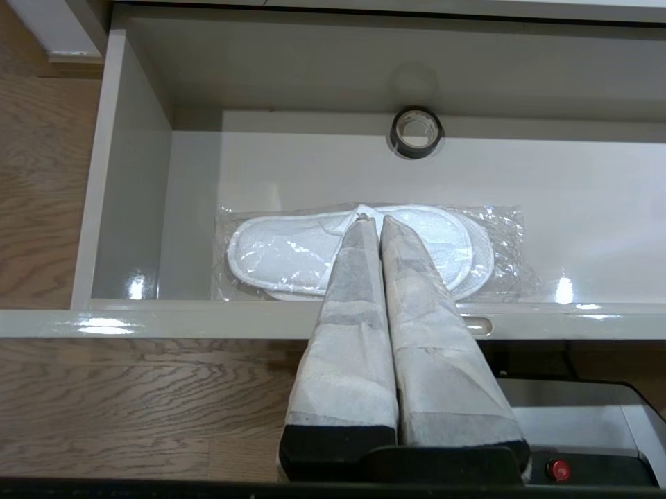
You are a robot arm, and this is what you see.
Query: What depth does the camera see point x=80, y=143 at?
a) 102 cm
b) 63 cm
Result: a
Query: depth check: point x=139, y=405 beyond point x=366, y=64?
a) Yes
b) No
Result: a
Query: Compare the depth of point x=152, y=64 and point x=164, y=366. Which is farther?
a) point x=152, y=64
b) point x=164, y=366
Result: b
